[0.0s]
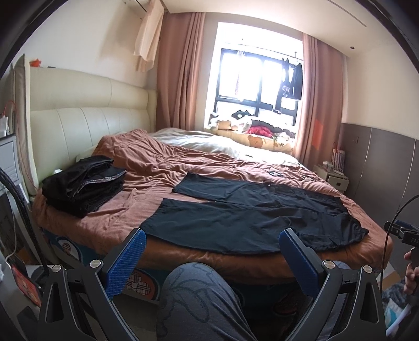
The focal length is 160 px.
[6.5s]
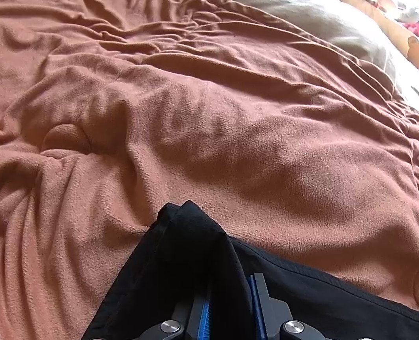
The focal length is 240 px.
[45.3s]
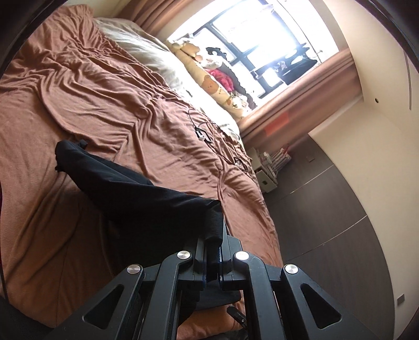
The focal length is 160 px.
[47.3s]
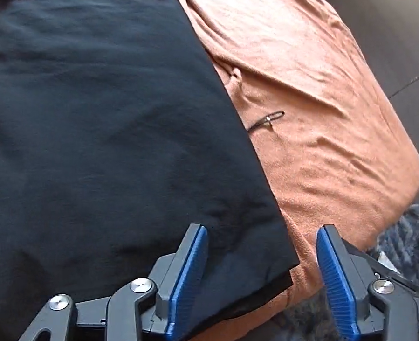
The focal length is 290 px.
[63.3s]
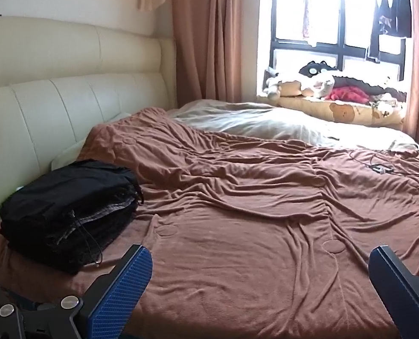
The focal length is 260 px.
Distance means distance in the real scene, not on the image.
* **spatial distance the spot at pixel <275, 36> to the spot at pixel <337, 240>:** 2.32 meters
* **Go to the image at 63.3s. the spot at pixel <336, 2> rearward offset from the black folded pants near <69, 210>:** 1.59 meters
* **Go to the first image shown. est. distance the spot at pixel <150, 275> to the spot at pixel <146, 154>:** 0.72 meters
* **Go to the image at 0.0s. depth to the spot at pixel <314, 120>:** 1.57 meters
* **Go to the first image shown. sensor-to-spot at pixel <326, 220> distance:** 0.51 meters
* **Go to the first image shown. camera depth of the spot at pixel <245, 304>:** 0.39 meters
